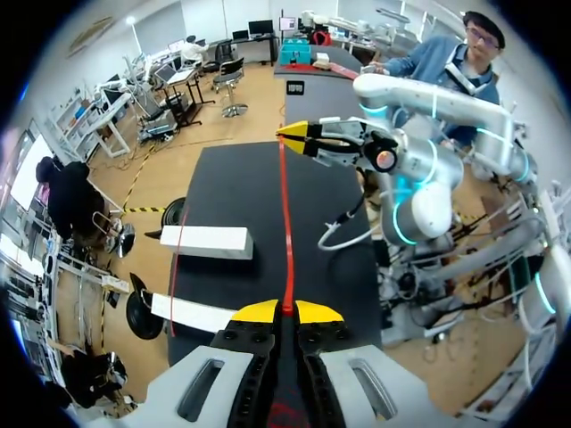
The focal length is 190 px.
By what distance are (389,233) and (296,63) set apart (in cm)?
172.9

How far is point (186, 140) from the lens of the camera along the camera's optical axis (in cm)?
200.0

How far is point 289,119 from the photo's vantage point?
1.694 metres

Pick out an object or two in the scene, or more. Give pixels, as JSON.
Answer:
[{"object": "stretched red tape", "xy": [286, 223]}]

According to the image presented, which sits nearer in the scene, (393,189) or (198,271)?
(393,189)

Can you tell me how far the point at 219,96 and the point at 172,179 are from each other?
179.4cm

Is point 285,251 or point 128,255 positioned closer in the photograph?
point 285,251

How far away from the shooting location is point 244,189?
690 mm

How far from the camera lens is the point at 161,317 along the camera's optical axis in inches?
27.95

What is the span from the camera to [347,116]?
1609 millimetres

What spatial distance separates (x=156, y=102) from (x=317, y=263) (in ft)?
9.928

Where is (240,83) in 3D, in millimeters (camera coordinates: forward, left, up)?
(2721, 906, 2520)

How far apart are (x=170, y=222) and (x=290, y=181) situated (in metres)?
0.839

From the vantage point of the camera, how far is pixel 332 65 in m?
1.284

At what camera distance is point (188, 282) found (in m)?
0.530

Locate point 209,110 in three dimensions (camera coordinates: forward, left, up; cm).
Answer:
(231.0, 121.2, 166.1)

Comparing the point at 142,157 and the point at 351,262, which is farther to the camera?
the point at 142,157

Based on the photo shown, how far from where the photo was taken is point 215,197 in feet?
2.213
